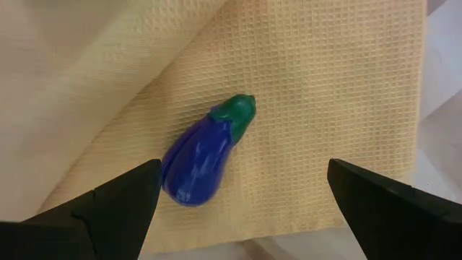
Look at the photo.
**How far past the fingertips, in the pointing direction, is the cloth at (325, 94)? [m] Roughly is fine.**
0.05 metres

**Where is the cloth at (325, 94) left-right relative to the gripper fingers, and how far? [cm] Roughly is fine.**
right by 5 centimetres

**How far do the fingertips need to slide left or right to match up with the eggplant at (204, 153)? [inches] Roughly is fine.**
left by 1 inch

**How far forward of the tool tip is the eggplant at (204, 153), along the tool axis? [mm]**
18 millimetres

